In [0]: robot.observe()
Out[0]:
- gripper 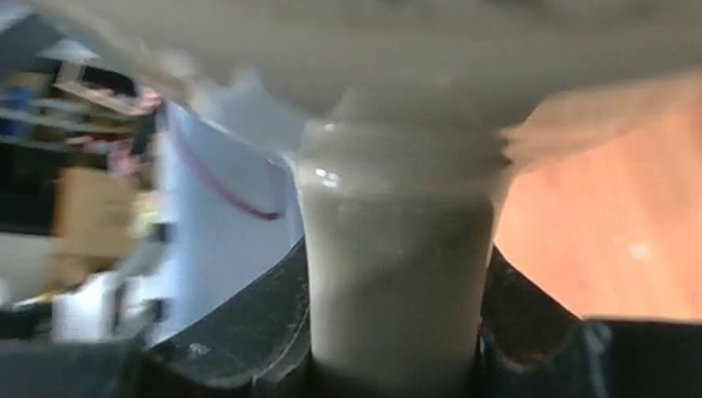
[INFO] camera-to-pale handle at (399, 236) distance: 7.5 centimetres
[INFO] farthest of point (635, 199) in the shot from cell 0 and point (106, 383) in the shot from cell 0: Point (635, 199) in the shot from cell 0
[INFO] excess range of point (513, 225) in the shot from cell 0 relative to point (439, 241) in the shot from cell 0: 31.2 centimetres
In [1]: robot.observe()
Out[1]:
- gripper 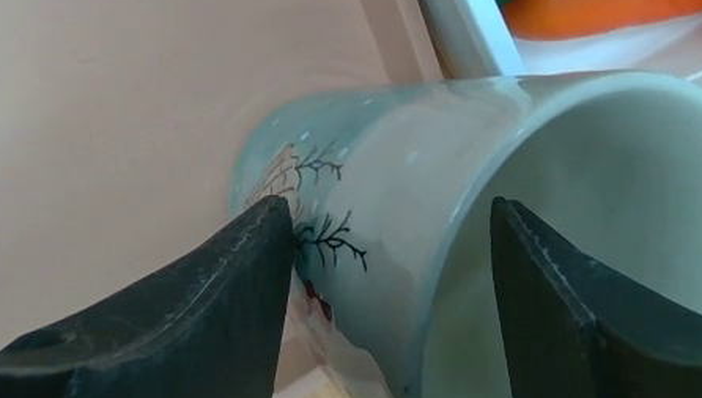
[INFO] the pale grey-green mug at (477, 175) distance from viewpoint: 10.4 centimetres
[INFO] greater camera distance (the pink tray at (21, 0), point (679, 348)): The pink tray at (21, 0)
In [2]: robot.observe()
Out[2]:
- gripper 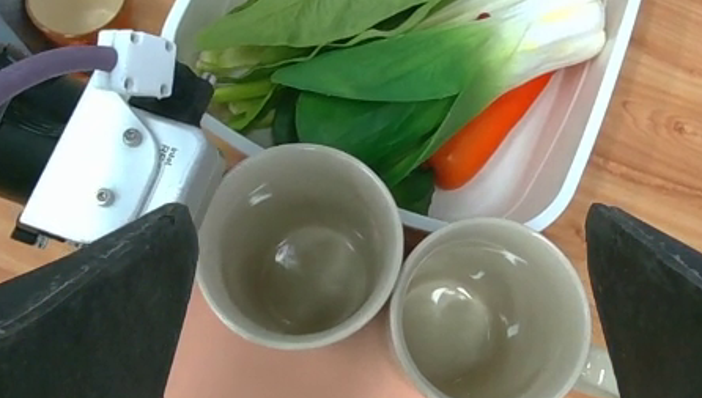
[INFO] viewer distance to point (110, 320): 10.8 centimetres
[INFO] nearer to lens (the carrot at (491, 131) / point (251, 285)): Point (251, 285)
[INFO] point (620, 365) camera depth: 12.5 centimetres
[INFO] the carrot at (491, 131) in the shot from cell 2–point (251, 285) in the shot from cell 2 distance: 19.3 centimetres
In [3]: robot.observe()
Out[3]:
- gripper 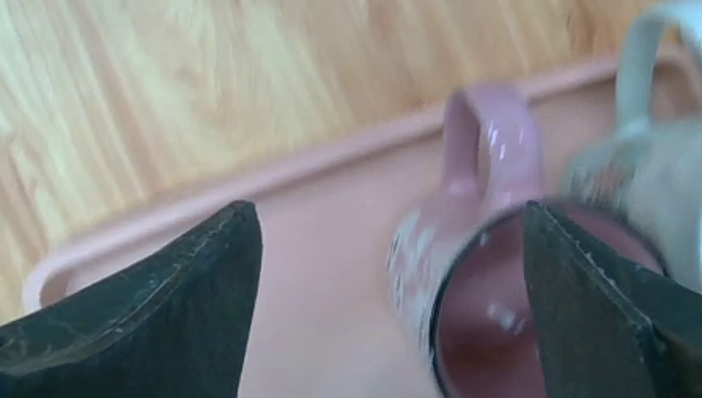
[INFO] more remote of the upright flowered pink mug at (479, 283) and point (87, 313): The upright flowered pink mug at (479, 283)
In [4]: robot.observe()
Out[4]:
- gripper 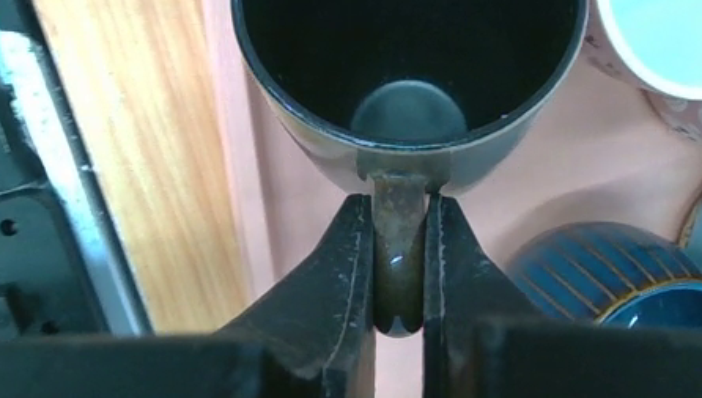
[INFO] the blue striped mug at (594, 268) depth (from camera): 21.8 centimetres
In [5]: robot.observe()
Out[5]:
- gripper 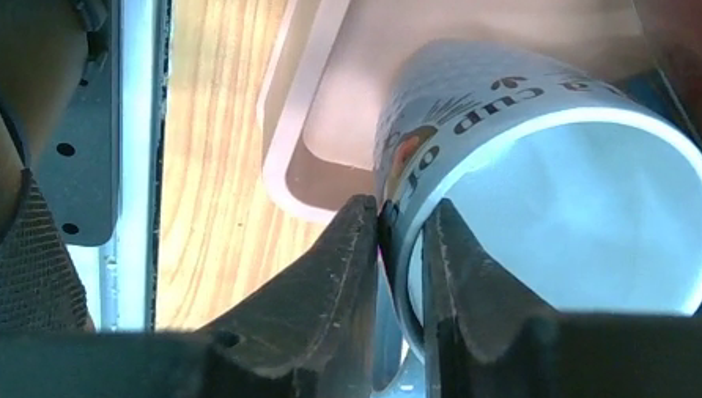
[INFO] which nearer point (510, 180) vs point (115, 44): Point (510, 180)
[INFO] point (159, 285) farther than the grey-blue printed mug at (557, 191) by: 13.8 centimetres
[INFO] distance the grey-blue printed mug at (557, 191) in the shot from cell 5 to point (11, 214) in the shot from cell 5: 12.1 centimetres
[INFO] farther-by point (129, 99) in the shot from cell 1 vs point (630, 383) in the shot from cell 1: 14.6 centimetres
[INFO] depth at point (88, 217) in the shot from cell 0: 133.3 centimetres
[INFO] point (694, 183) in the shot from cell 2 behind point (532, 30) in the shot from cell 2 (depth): 6.9 centimetres
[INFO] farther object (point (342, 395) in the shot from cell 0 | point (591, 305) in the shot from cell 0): Point (591, 305) in the shot from cell 0
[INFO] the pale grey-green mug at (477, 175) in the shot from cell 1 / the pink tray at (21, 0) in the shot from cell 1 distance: 15.2 centimetres
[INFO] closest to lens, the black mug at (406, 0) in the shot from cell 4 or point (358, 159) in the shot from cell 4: Point (358, 159) in the shot from cell 4
